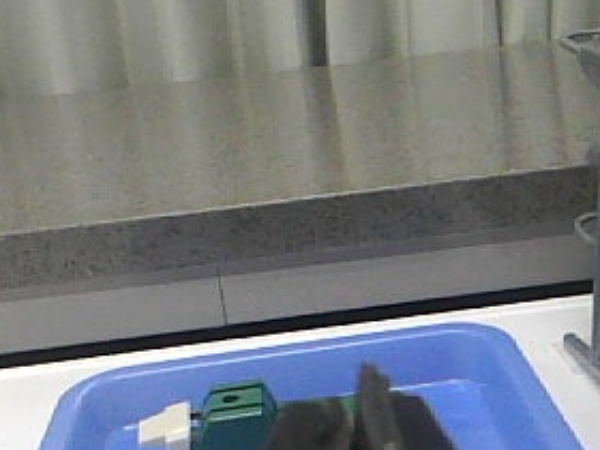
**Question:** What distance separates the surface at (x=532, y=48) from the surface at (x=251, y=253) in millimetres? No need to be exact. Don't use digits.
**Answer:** Six hundred seventy-one millimetres

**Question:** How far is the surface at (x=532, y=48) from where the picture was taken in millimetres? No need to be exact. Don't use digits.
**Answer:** One thousand two hundred seventy-two millimetres

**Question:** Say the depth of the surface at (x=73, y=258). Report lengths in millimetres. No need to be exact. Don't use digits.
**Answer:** Seven hundred twenty-four millimetres

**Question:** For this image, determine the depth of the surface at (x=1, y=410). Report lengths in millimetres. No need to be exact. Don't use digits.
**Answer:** Six hundred seventy-six millimetres

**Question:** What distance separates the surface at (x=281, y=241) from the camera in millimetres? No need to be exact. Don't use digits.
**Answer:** Seven hundred twenty-six millimetres

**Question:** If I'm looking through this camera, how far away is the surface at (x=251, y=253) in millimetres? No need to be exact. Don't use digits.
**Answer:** Seven hundred thirty millimetres

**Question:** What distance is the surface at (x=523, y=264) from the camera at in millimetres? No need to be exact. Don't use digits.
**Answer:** Seven hundred forty-two millimetres

